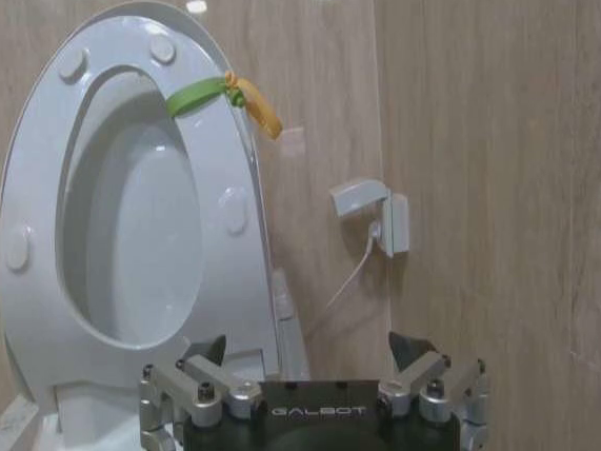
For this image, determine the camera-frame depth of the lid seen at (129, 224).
21.1 in.
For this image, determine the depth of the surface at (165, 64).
19.2 in.
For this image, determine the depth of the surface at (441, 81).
24.7 in.
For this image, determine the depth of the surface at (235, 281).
18.1 in.
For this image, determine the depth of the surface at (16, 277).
17.5 in.
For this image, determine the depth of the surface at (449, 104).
23.7 in.
